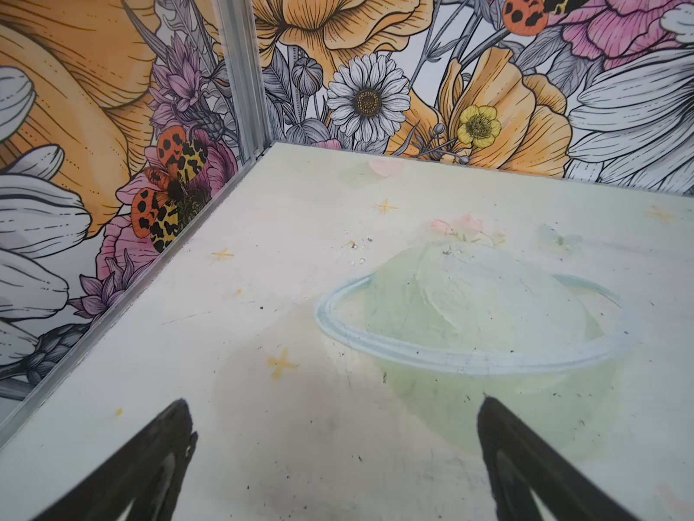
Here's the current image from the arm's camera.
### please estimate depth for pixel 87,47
238 mm or so.

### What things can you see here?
Tabletop, floral panels, two dark gripper fingers

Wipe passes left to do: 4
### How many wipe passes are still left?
4 wipe passes

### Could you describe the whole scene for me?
A pale, speckled surface with faded printed decorations sits in a corner between two panels covered in bold floral artwork. Two dark gripper fingers reach in from the bottom edge. Nothing appears to be held between them.

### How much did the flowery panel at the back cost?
I can't tell its price from a photo.

